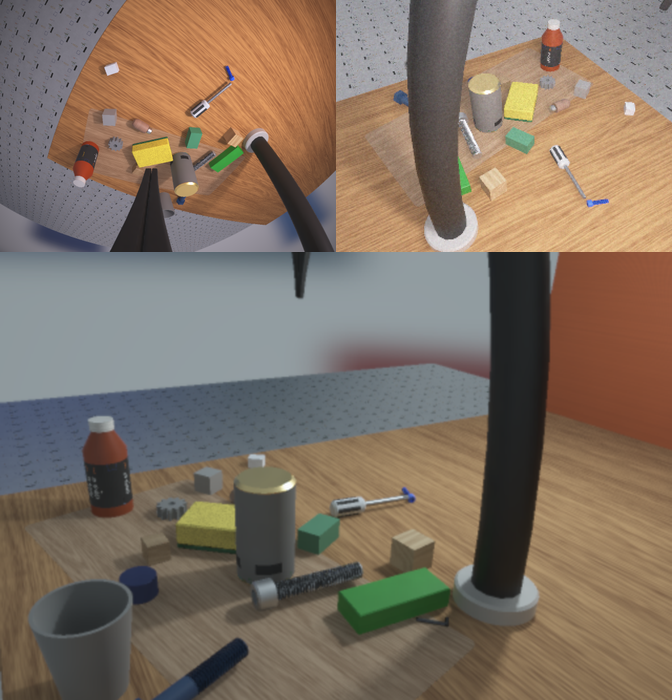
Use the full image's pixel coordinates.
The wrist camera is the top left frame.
[request] Quick one: depth of the plug near 142,126? (in mm) No need to be exact.
[reply] 414 mm
[request] Can you tell me which is farther away, the gear near 116,143 or the point at 7,163?
[reply] the point at 7,163
[request] What's the range from the camera to the bolt near 229,73? (in mm) No need to be exact.
[reply] 370 mm
[request] what is distance between the bolt near 229,73 and the sponge near 152,152
(in mm) No need to be exact.
[reply] 281 mm
